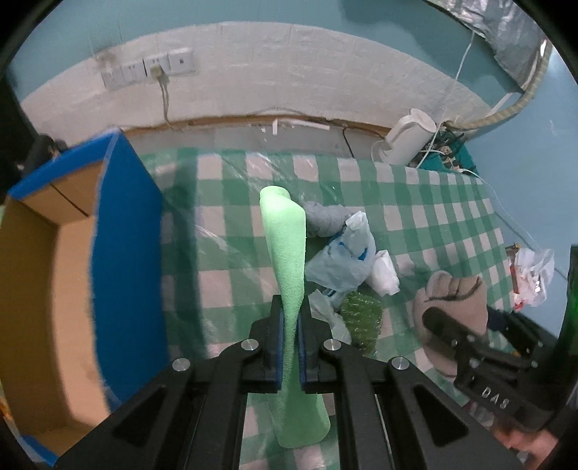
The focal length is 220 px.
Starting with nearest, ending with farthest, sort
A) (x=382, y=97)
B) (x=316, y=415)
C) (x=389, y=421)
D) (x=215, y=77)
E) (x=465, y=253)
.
(x=389, y=421)
(x=316, y=415)
(x=465, y=253)
(x=215, y=77)
(x=382, y=97)

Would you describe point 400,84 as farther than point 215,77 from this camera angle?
Yes

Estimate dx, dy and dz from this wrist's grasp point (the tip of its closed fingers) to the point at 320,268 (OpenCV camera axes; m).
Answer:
(0.032, -0.011, 0.083)

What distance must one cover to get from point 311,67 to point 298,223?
0.699m

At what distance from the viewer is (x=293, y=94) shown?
2.161 ft

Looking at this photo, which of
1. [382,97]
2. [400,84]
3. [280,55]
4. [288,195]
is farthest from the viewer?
[382,97]

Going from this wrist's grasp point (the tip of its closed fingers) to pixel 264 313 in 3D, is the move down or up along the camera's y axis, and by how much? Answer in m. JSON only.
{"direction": "down", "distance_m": 0.034}

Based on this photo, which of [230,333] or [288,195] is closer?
[288,195]

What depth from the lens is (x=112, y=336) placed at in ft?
0.304

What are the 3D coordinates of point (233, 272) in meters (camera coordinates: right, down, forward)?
(-0.053, 0.028, 0.212)

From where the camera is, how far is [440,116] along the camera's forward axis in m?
0.716

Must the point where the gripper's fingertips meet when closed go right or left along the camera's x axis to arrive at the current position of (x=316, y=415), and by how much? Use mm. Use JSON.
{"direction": "right", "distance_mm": 17}

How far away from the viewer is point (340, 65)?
54.1 cm

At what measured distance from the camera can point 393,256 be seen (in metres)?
0.271

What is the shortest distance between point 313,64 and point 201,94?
39.1 cm

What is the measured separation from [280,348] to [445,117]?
1168 mm

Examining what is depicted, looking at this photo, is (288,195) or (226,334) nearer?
(288,195)

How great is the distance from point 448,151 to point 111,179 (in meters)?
1.201

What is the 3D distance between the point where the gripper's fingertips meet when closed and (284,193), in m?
0.080

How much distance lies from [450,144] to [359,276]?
1082 mm

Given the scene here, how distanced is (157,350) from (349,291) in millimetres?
194

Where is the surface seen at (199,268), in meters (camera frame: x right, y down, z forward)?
(-0.085, 0.024, 0.201)

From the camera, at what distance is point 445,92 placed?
0.577 meters

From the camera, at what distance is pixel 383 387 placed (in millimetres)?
63

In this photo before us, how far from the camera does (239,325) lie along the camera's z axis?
0.197 metres

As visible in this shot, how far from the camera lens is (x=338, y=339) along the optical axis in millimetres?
178

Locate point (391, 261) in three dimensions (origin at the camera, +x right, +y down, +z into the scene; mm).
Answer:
(125, 21, 245)
